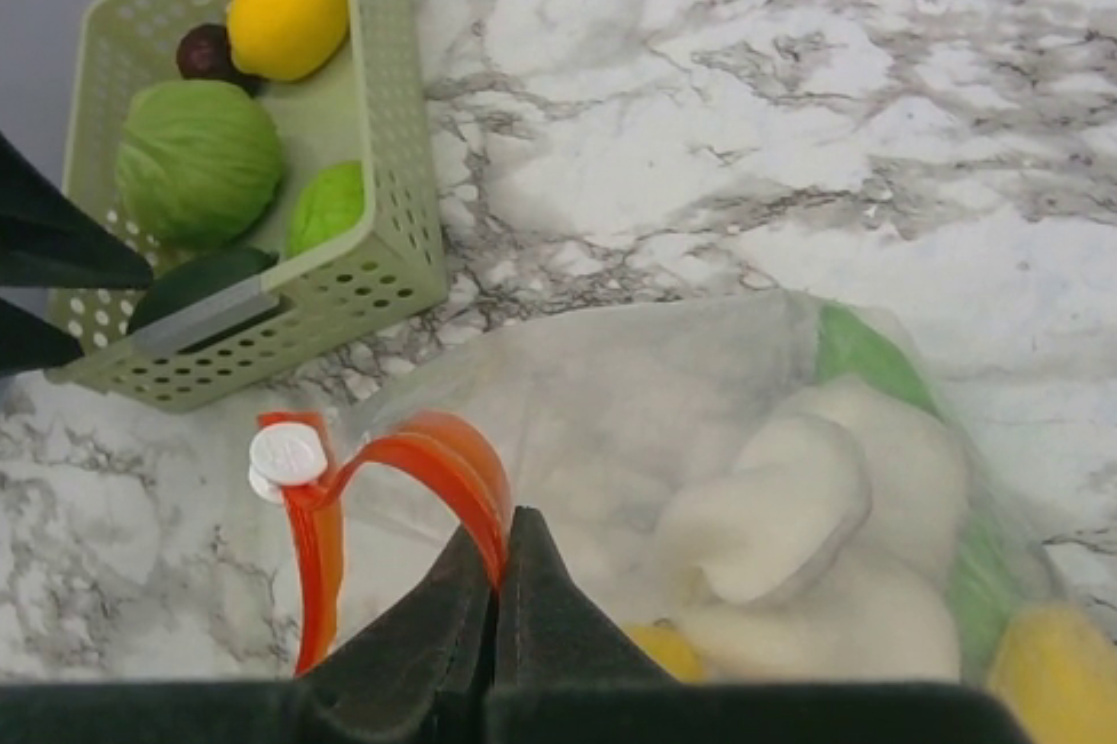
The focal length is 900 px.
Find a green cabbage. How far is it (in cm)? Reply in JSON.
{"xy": [200, 161], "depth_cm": 49.0}
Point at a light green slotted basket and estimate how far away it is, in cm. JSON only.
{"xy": [367, 280], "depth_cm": 42.6}
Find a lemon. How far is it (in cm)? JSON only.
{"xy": [291, 5], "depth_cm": 53.0}
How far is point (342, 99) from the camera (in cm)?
55.7
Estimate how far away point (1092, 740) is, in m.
0.236
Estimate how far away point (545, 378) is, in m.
0.425
